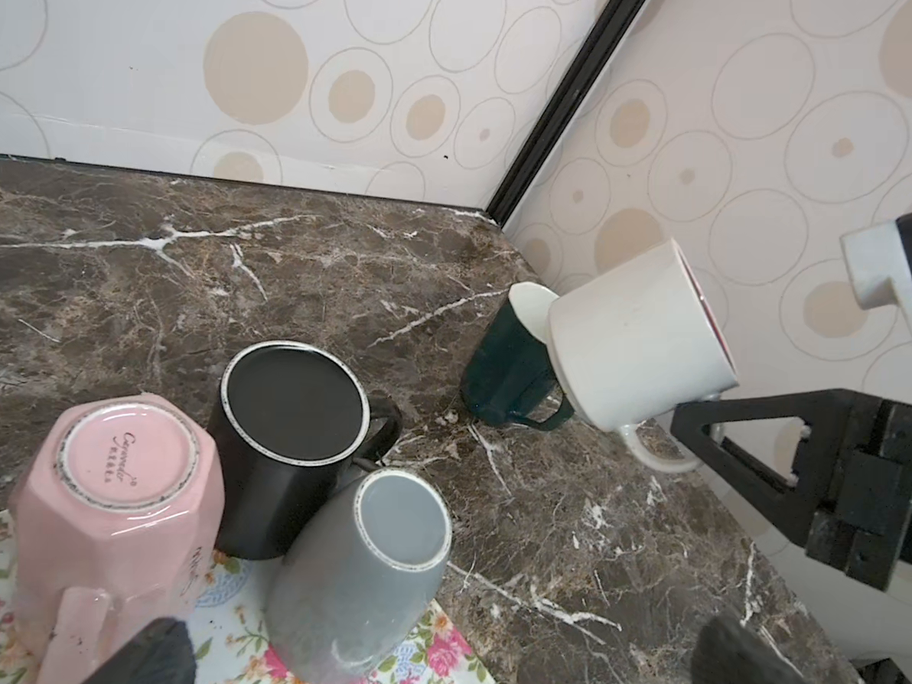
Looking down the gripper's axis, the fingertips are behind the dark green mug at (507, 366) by three hundred twenty millimetres.
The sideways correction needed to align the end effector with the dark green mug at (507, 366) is sixty-one millimetres to the right.
